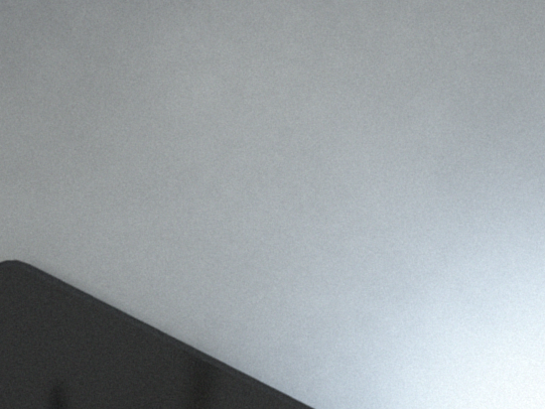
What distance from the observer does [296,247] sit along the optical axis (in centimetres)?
24.6

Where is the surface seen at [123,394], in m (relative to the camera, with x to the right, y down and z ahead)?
(-0.044, 0.056, 0.226)

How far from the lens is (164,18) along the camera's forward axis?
25.5cm

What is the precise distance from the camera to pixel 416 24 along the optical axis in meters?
0.262

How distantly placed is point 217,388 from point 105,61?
0.365 ft

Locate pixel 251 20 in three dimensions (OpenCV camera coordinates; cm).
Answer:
(-0.7, -6.2, 25.7)

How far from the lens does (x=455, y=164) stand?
254 mm

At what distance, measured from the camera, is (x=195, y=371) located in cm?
22.9

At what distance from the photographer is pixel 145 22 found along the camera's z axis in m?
0.254

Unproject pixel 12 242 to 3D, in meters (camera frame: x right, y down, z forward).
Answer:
(-0.082, 0.012, 0.239)

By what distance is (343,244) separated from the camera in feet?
0.811

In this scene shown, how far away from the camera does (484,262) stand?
25.0 cm

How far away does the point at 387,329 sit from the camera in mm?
244
